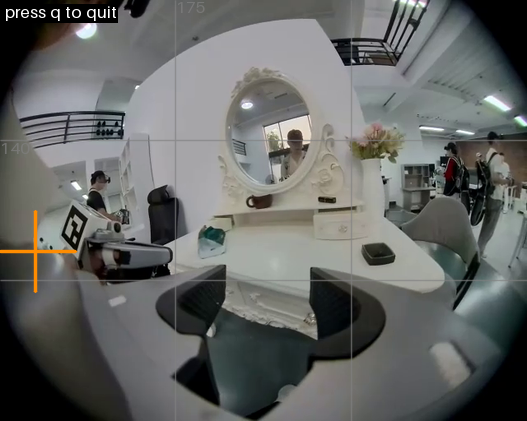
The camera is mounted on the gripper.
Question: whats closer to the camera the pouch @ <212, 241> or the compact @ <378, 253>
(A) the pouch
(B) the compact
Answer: (B) the compact

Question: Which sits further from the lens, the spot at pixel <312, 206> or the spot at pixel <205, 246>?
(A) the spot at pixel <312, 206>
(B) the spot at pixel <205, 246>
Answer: (A) the spot at pixel <312, 206>

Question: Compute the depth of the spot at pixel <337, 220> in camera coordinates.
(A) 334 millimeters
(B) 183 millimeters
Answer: (A) 334 millimeters

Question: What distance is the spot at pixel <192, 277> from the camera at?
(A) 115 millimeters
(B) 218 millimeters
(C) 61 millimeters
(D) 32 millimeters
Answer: (C) 61 millimeters

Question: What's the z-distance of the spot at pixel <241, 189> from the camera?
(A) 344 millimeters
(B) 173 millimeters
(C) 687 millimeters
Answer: (C) 687 millimeters

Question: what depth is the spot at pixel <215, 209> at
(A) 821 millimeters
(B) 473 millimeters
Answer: (A) 821 millimeters

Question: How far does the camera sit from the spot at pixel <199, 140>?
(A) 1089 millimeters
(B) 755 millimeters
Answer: (B) 755 millimeters

